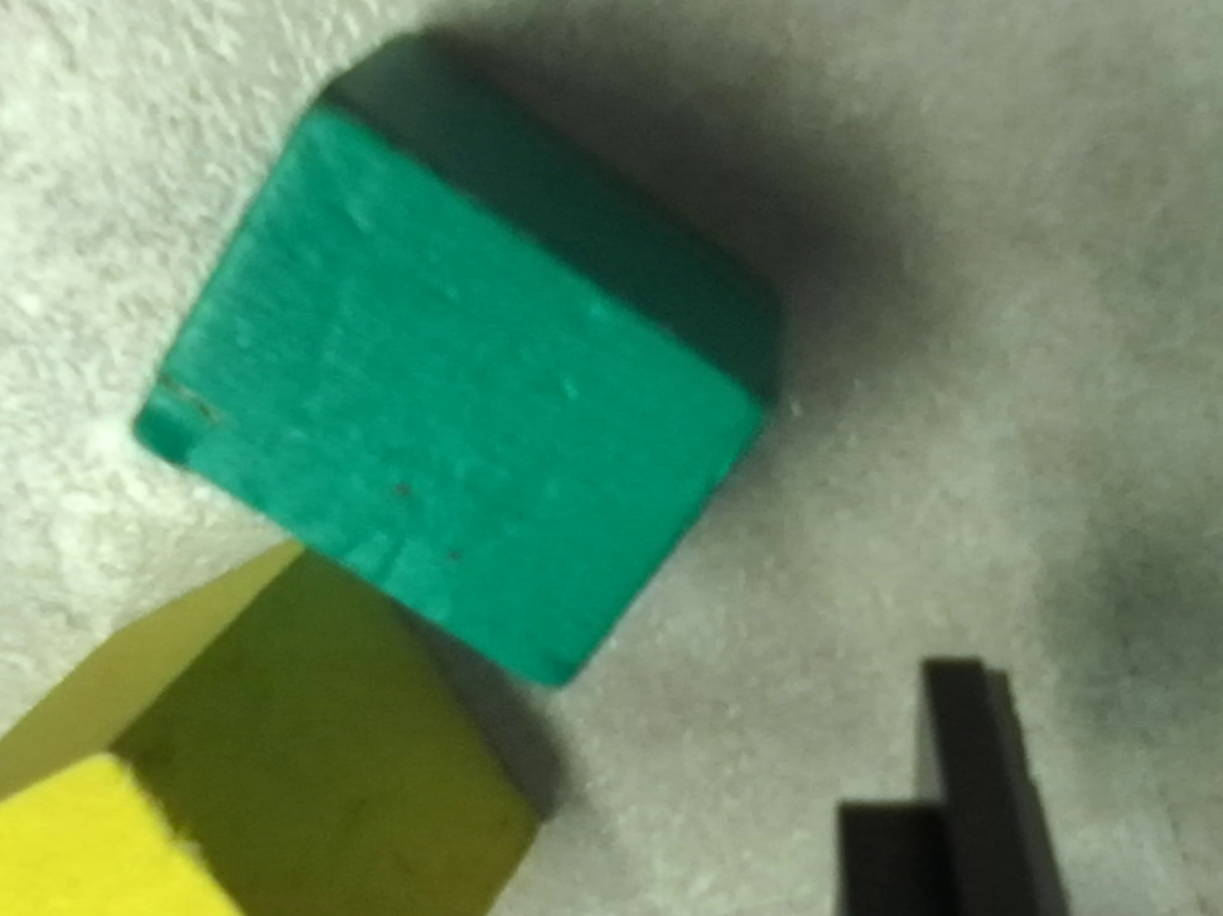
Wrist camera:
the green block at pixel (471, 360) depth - 0.133 m
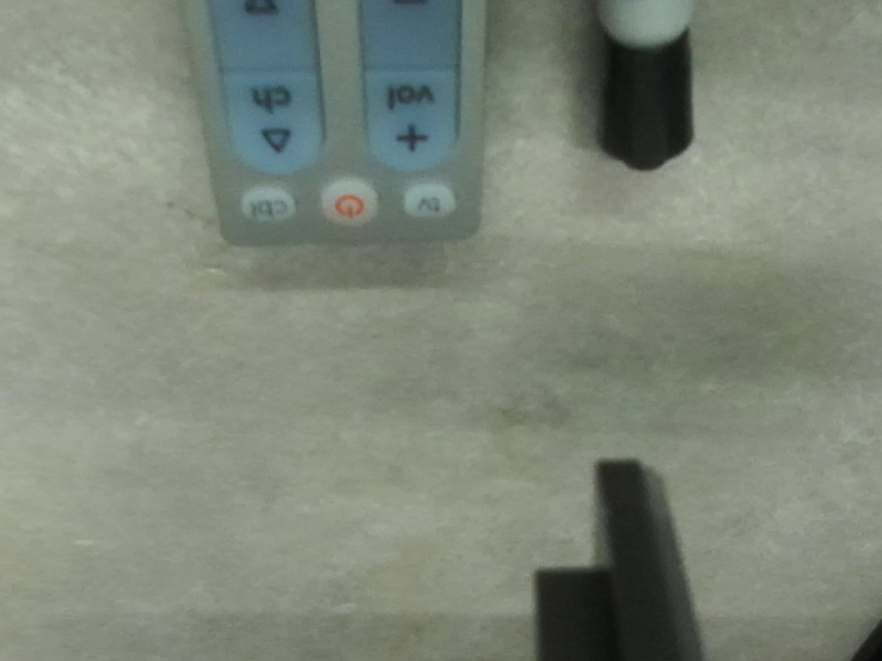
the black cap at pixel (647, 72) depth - 0.221 m
